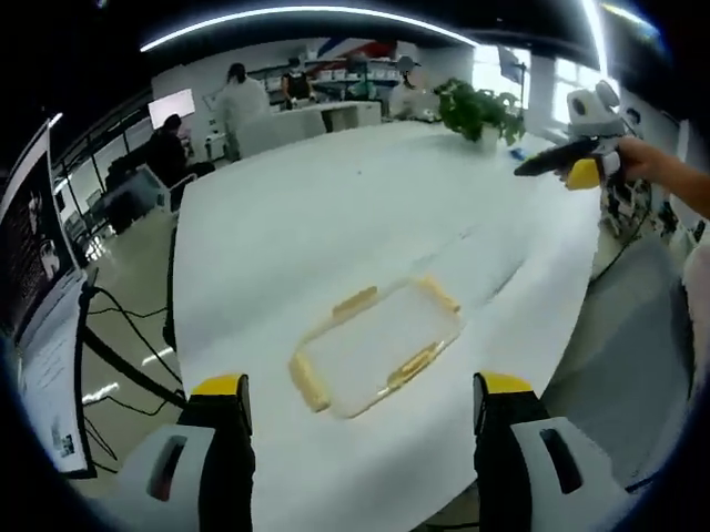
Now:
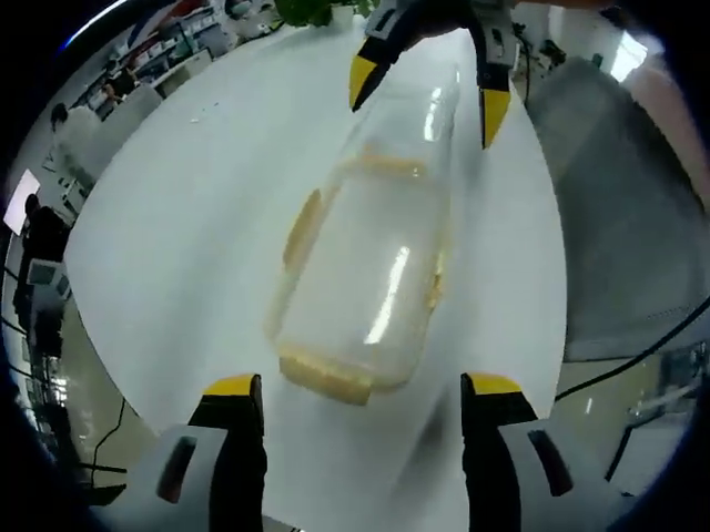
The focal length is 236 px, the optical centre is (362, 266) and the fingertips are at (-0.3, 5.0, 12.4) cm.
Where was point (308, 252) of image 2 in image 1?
[351, 317]
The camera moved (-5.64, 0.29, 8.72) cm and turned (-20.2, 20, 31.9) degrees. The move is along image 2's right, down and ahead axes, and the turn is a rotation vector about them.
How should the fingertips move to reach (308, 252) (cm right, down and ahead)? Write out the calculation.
Match in image 1: (351, 317)
Lens distortion: small
Corrected for the turn = (351, 317) rotated by (20.2, -20, -31.9) degrees = (276, 259)
Parallax in x = 276 − 308 = -32 px
Pixels from centre = 276 − 362 = -86 px
Depth = (focal length × move right − pixels from centre × move ahead) / parallax = (236 × (-5.64) − (-86) × 8.72) / (-32) = (-1331.04 − (-749.92)) / (-32) = -581.12 / (-32) = 18.2 cm
Right of the camera = (x − centre x) × depth / focal length = (308 − 362) × 18.2 / 236 = -4.2 cm
Down from the camera = (y − centre y) × depth / focal length = (252 − 266) × 18.2 / 236 = -1.1 cm
From the fingertips = (right, down, depth) − fingertips = (-4.2, -1.1, 18.2) − (-0.3, 5.0, 12.4) = (-3.9, -6.1, 5.8) cm
Is that point where the fingertips would close? no
